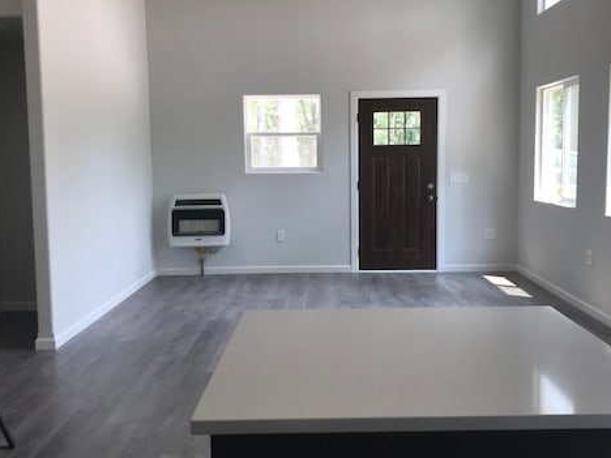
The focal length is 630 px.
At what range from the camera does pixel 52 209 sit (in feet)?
15.1

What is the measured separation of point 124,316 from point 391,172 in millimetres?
3437

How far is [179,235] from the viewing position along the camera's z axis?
7.27 meters

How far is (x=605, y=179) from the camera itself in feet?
16.1

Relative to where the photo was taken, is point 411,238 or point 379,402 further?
point 411,238

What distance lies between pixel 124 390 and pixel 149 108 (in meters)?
4.37

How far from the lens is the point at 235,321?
5.33 m

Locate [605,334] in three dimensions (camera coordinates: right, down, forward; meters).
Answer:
(2.25, 0.80, 4.64)

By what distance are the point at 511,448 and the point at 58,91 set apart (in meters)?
4.50

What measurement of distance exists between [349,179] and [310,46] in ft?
5.25

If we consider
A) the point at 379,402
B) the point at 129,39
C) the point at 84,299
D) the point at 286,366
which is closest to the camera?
the point at 379,402

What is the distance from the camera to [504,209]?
24.0 feet

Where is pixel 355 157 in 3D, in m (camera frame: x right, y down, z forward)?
(0.59, -0.84, 7.34)

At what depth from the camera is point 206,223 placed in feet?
23.9

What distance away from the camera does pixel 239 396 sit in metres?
1.19

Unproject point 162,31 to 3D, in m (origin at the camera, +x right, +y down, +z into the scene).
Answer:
(-1.64, -2.27, 7.32)

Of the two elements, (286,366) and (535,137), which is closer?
(286,366)

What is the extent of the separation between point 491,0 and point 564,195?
2.53 meters

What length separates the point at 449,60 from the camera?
7.19 m

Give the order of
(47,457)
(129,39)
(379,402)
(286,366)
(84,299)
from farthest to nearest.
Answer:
(129,39), (84,299), (47,457), (286,366), (379,402)

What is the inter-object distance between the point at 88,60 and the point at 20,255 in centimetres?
188

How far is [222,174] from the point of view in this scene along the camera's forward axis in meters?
7.47

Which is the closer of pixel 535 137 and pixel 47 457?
pixel 47 457
